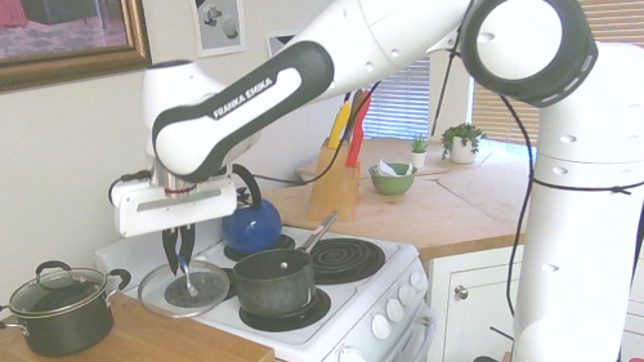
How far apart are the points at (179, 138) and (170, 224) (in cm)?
23.0
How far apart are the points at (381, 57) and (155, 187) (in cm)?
39.3
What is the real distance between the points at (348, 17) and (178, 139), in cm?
24.3
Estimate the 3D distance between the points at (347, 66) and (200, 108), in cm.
18.0
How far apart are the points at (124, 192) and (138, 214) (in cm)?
4.2
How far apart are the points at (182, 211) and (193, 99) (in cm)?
18.8
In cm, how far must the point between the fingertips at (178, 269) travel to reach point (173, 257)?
3.9
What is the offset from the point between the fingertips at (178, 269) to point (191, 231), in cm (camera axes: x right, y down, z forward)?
2.8, -6.7, -3.5
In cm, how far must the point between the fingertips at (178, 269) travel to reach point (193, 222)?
9.7
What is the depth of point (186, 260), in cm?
88.8
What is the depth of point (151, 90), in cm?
72.1
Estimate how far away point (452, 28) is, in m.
0.554
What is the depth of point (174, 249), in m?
0.865
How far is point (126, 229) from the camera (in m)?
0.797
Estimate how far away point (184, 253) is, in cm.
88.0
